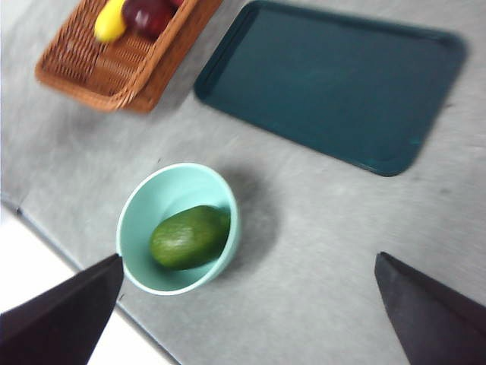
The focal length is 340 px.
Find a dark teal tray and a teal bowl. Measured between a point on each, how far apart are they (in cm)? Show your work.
Dark teal tray: pixel (351, 87), depth ≈ 35.5 cm
Teal bowl: pixel (181, 186), depth ≈ 34.6 cm
Difference across the image ≈ 20.3 cm
Depth difference = 35.5 − 34.6 = 0.9 cm
Total distance = √(difference across the image² + depth difference²) = √(20.3² + 0.9²) = 20.3 cm
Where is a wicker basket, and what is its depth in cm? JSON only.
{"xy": [102, 76], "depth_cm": 48.8}
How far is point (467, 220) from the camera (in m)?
0.28
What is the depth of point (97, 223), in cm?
40.7
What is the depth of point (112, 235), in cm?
39.4
